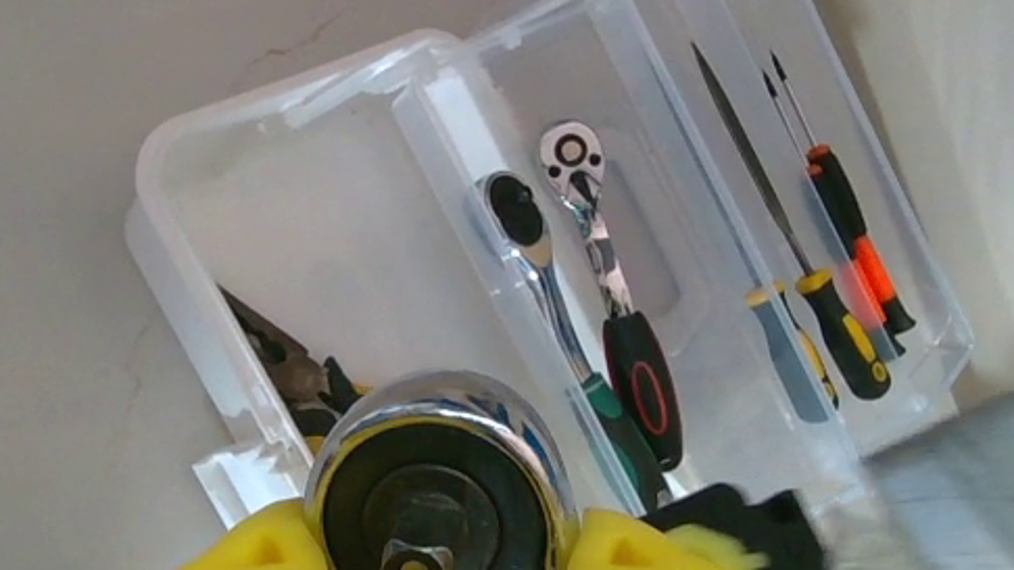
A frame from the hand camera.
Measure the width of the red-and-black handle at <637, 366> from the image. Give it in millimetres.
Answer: 23 mm.
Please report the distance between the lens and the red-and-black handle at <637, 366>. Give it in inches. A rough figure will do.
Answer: 13 in.
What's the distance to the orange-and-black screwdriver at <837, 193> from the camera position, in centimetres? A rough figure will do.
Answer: 38 cm.
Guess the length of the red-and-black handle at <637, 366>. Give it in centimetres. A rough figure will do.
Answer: 7 cm.
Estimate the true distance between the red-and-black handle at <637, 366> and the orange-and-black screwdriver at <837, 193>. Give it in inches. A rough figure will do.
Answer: 5 in.
